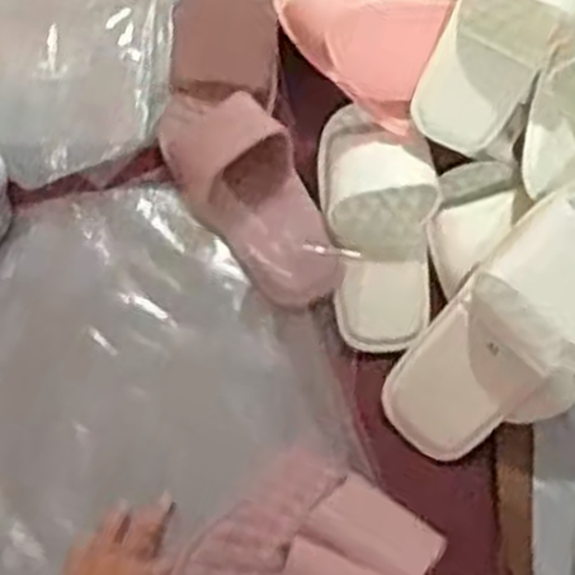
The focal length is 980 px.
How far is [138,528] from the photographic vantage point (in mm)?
742

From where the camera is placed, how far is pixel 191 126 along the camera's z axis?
86.4 cm

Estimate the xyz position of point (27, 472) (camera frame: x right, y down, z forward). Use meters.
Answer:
(-0.203, 0.143, 0.782)

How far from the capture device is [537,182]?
0.798 meters

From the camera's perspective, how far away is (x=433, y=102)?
0.819m

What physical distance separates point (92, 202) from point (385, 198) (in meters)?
0.257

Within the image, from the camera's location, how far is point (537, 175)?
0.797 meters

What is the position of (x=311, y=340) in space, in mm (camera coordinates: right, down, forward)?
(20, 42, 810)

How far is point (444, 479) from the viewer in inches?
30.63

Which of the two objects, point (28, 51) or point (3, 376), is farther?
point (28, 51)

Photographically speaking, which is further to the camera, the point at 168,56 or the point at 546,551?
the point at 168,56

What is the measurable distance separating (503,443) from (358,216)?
22.1 cm

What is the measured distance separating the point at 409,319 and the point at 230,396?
0.524ft

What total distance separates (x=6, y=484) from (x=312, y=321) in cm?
27.1

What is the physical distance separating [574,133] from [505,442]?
0.263 metres

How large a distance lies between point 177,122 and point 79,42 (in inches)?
5.32

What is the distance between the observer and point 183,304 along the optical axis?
82.3 cm

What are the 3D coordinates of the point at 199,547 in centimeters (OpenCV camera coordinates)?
(-4.9, 14.3, 56.2)

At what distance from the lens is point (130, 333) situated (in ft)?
2.673

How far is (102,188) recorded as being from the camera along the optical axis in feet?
2.831

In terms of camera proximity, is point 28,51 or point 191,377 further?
point 28,51
